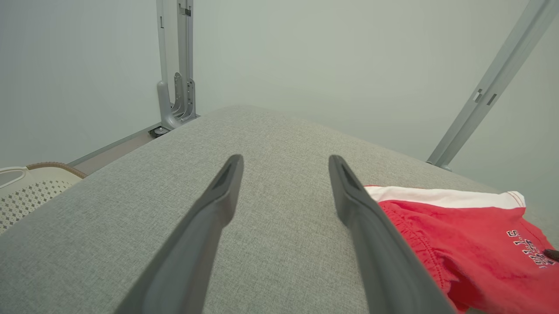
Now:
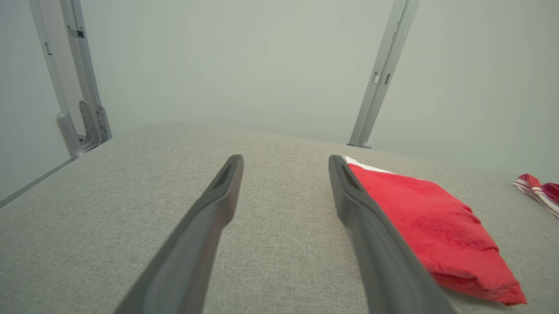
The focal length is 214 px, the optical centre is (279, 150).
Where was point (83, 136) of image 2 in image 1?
[172, 104]
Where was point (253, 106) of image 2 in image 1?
[331, 103]
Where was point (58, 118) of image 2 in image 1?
[158, 85]
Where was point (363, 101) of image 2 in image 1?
[455, 119]
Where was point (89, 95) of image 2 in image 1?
[184, 69]
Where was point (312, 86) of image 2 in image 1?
[400, 92]
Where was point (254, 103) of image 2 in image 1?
[333, 101]
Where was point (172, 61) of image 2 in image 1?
[263, 47]
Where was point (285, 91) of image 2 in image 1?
[368, 93]
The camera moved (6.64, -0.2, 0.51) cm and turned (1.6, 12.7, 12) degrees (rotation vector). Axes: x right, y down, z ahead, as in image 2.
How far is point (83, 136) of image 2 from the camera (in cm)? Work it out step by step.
Match in image 1: (172, 104)
Lens distortion: too large to triangulate
Depth ≈ 70.5 cm
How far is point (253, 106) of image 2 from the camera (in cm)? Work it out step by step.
Match in image 1: (331, 103)
Lens distortion: small
Corrected for the turn = (331, 103) rotated by (-1.6, -12.7, -12) degrees = (273, 106)
Shift in x = 273 - 253 = 20 px
Pixels from centre = 273 - 279 = -6 px
Depth = (focal length × move right - pixels from centre × move ahead) / shift = (214 × 6.64 - (-6) × 0.51) / 20 = (1420.96 - (-3.06)) / 20 = 1424.02 / 20 = 71.2 cm
